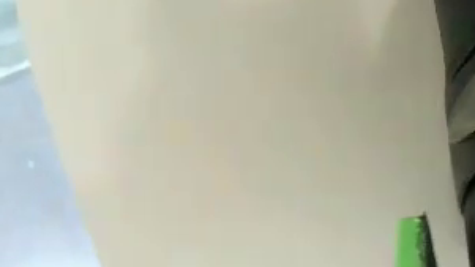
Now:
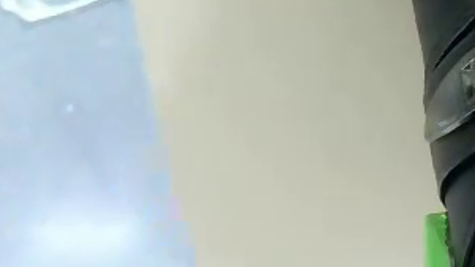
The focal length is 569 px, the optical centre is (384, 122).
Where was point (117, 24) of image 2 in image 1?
hidden
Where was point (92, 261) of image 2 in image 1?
out of view
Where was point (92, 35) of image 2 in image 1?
hidden
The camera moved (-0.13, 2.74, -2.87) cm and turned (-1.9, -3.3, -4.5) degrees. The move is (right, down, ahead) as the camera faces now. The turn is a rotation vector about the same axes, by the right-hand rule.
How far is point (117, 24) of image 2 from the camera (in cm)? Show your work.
Same point in image 1: hidden, so can't triangulate
Depth ≈ 105.6 cm
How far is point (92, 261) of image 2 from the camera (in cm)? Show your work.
Same point in image 1: out of view, so can't triangulate
Depth ≈ 130.4 cm
